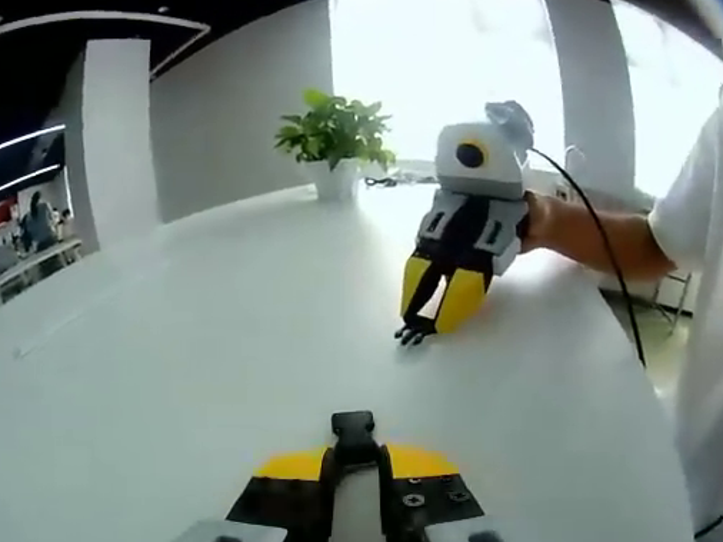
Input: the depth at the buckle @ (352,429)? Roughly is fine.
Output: Looks like 12 cm.
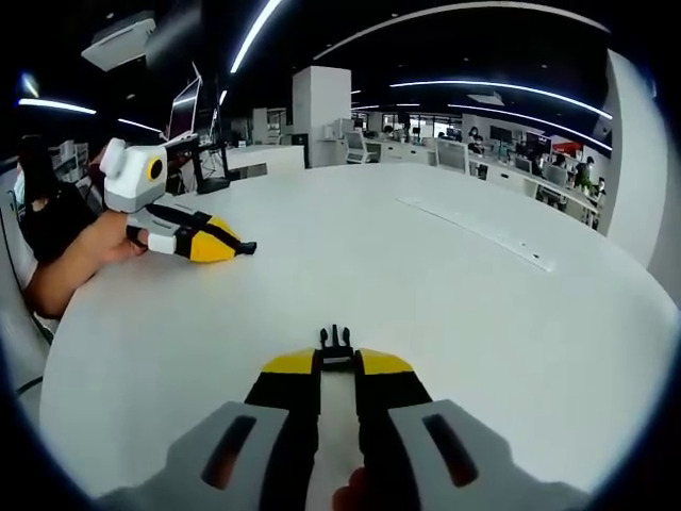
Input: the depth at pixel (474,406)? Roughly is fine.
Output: Looks like 9 cm.
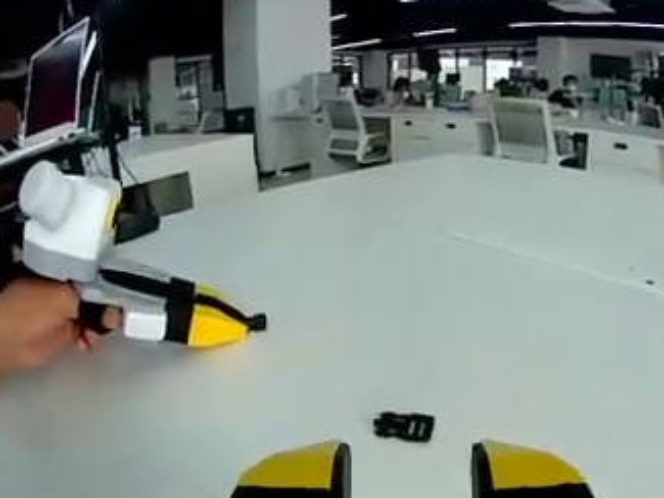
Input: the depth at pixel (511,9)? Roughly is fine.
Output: Looks like 434 cm.
